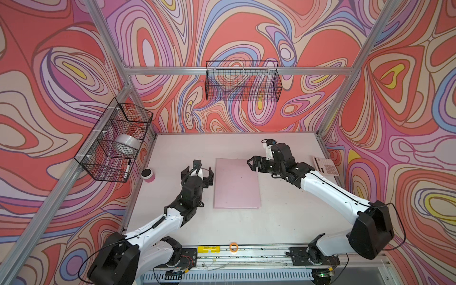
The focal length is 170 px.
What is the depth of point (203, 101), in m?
1.096
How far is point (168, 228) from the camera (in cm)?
53.9
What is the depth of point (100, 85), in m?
0.762
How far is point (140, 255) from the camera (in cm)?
44.9
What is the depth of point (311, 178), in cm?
54.1
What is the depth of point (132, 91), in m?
0.975
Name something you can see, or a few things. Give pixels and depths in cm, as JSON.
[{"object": "white tape roll", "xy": [124, 139], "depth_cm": 76.5}, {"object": "pink tape roll", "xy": [146, 173], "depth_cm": 95.6}, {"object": "orange ring", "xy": [233, 243], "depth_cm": 77.9}]
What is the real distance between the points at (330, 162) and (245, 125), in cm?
58.6
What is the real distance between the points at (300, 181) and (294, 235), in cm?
40.2
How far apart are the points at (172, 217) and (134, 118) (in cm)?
70.4
